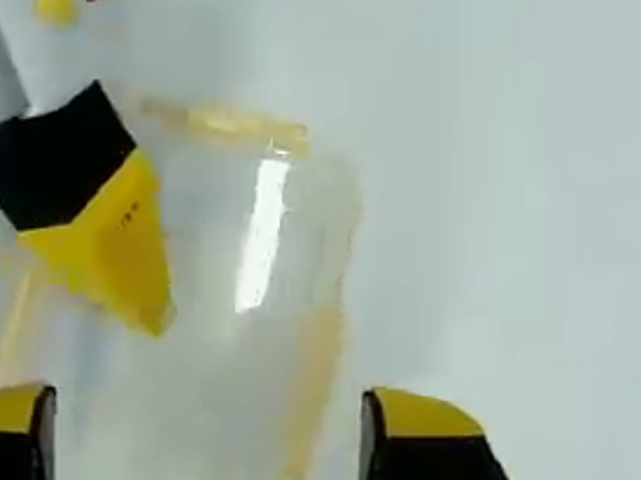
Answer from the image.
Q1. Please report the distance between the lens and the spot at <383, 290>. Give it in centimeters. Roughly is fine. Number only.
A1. 24

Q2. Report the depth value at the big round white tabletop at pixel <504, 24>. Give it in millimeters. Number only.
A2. 275

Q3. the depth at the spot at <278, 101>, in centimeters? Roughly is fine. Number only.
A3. 25

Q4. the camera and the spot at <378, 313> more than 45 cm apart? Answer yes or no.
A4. no

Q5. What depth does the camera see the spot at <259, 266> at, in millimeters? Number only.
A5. 235

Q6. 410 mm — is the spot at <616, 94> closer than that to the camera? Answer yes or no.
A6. yes

